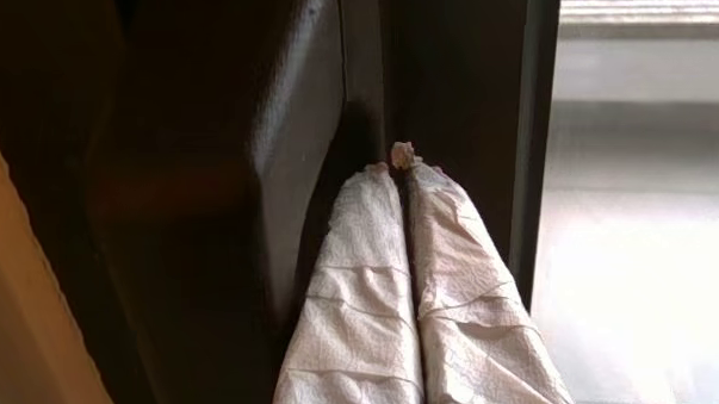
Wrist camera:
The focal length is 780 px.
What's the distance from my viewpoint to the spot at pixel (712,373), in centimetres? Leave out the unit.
132.7
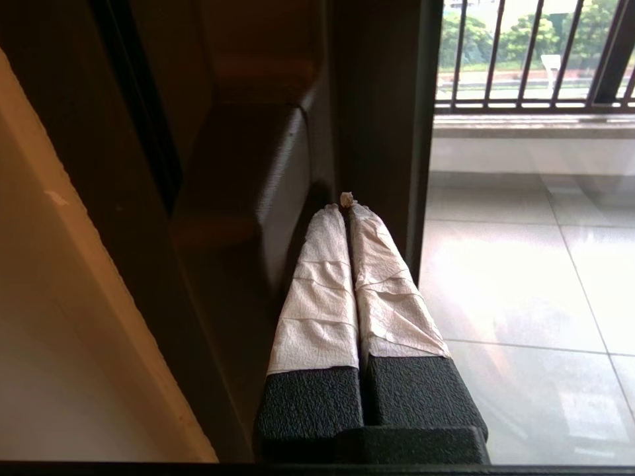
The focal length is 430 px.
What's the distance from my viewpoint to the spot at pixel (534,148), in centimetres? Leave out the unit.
172.7
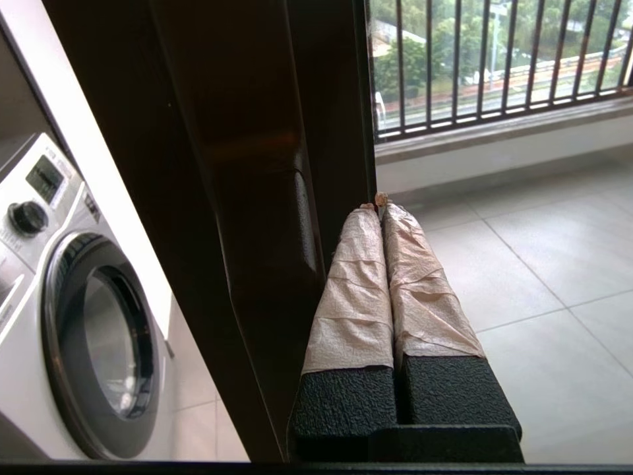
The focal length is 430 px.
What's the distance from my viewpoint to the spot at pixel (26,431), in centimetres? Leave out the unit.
62.2
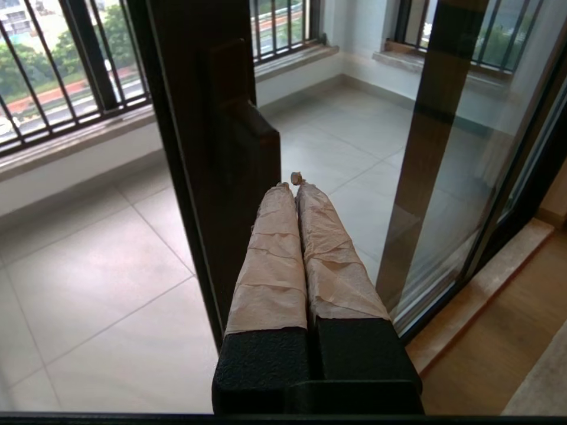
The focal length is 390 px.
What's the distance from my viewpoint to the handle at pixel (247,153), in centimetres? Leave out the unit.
33.0
